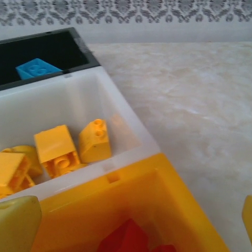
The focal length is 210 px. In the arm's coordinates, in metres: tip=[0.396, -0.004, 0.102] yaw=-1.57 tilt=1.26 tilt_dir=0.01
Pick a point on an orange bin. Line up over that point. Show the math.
Orange bin: at (131, 194)
Spot straight below the gripper: (144, 248)
Error right in the picture ≈ -0.008 m
Error up in the picture ≈ 0.021 m
Picture right, in the arm's axes = (cos(yaw), sin(yaw)) = (cos(-1.57), sin(-1.57)) = (0.001, -1.000)
Picture up, in the arm's axes = (-sin(yaw), cos(yaw)) = (1.000, 0.001)
Move = error right · picture right + error up · picture up = -0.008 · (0.001, -1.000) + 0.021 · (1.000, 0.001) = (0.021, 0.008) m
Target = tip + move = (0.396, -0.004) + (0.021, 0.008) = (0.417, 0.004) m
Length of the move = √(0.021² + 0.008²) = 0.022 m
Lined up to begin with (within 0.02 m)? 0.022 ≥ 0.02, so no
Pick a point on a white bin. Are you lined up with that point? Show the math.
White bin: at (52, 105)
Spot straight below the gripper: (144, 248)
Error right in the picture ≈ -0.087 m
Error up in the picture ≈ 0.116 m
Picture right, in the arm's axes = (cos(yaw), sin(yaw)) = (cos(-1.57), sin(-1.57)) = (0.001, -1.000)
Picture up, in the arm's axes = (-sin(yaw), cos(yaw)) = (1.000, 0.001)
Move = error right · picture right + error up · picture up = -0.087 · (0.001, -1.000) + 0.116 · (1.000, 0.001) = (0.116, 0.087) m
Target = tip + move = (0.396, -0.004) + (0.116, 0.087) = (0.512, 0.083) m
Length of the move = √(0.116² + 0.087²) = 0.145 m
Lined up (within 0.02 m)? 0.145 ≥ 0.02, so no
